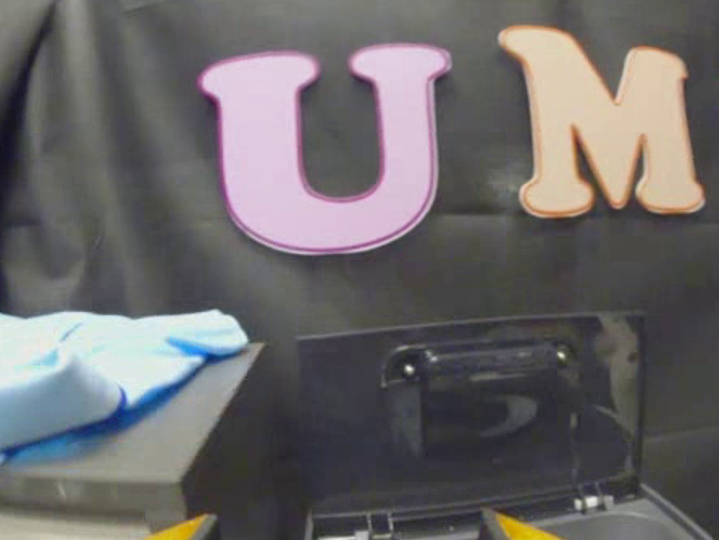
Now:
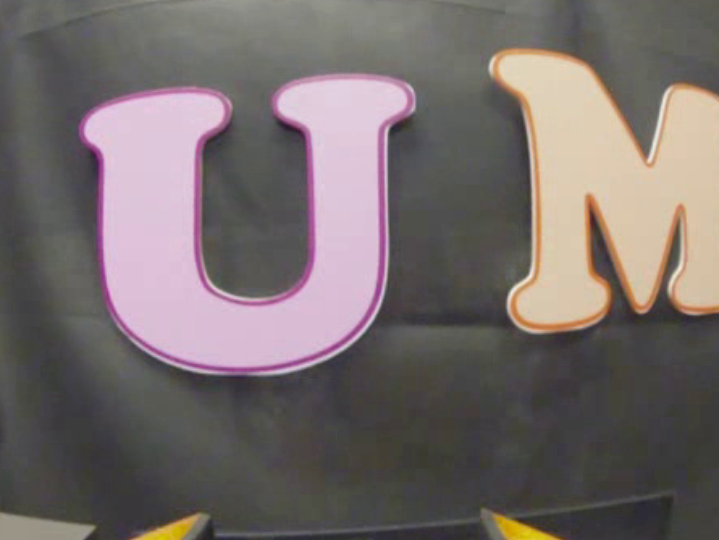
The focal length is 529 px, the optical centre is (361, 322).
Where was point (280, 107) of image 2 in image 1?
[354, 66]
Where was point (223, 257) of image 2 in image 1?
[318, 171]
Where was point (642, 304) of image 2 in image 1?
[617, 202]
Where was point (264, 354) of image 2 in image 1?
[348, 238]
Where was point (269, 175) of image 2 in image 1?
[348, 114]
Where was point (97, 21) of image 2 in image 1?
[200, 1]
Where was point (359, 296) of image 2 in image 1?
[416, 196]
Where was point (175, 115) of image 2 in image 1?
[277, 72]
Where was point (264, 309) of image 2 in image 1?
[348, 205]
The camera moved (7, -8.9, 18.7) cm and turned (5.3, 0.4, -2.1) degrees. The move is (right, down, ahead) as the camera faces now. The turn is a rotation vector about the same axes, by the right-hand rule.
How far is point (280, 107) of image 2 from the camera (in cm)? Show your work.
In image 1: (354, 66)
Lens distortion: too large to triangulate
Depth ≈ 43.6 cm
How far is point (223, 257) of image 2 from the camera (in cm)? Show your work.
In image 1: (318, 171)
Lens distortion: too large to triangulate
Depth ≈ 45.2 cm
